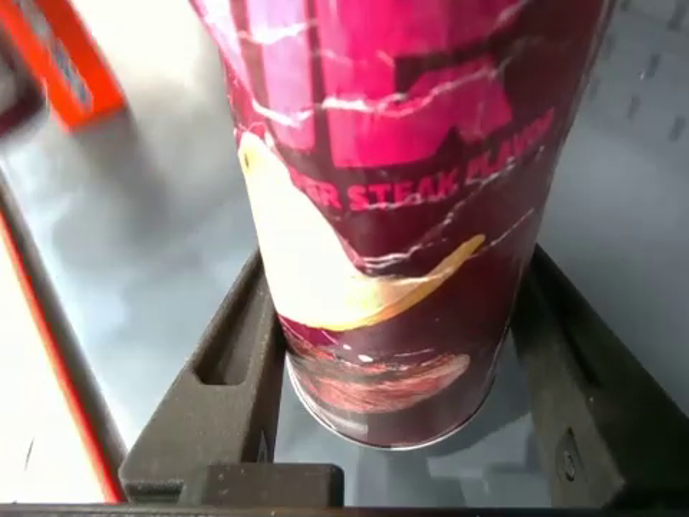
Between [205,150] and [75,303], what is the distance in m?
0.113

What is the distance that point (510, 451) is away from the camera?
6.73 inches

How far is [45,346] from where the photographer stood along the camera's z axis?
21.5 cm

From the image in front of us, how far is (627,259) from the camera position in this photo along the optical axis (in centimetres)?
21.4

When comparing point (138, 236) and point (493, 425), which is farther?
point (138, 236)

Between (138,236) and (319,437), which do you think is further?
(138,236)

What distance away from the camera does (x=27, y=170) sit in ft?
0.944

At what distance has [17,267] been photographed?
0.245m

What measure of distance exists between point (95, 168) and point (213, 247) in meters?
0.103

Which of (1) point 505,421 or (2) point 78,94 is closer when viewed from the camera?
(1) point 505,421

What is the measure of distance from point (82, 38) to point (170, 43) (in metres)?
0.097

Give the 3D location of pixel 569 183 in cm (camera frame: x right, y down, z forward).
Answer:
(12.1, -4.1, 24.7)

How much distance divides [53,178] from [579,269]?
0.292 m

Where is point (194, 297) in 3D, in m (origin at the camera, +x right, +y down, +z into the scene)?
(-0.069, 0.018, 0.221)

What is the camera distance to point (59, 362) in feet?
0.688

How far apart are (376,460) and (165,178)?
192 millimetres

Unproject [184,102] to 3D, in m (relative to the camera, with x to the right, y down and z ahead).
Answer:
(-0.105, -0.103, 0.314)

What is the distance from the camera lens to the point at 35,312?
8.96 inches

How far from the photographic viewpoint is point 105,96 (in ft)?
0.984

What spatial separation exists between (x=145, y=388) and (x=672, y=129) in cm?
28.2

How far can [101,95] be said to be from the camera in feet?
0.978
